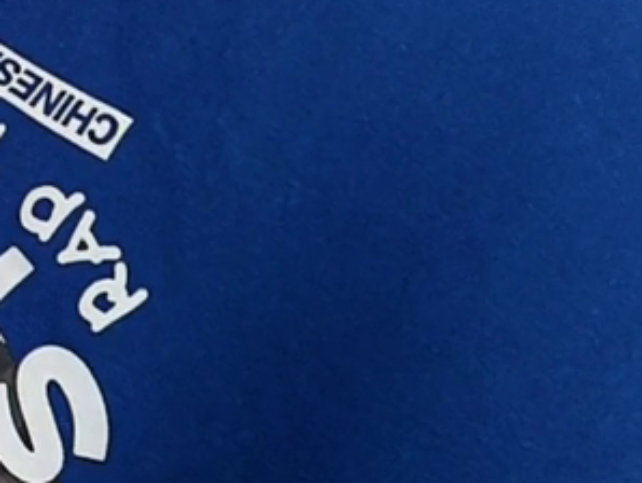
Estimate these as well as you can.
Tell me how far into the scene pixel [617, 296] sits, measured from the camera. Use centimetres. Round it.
17 centimetres
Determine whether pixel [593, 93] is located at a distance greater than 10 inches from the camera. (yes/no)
no
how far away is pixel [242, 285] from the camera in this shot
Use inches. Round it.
6 inches
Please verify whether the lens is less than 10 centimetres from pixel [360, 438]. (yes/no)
no
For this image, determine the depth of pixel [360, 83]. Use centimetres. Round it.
18 centimetres
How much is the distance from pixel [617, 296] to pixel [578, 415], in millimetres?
31 millimetres
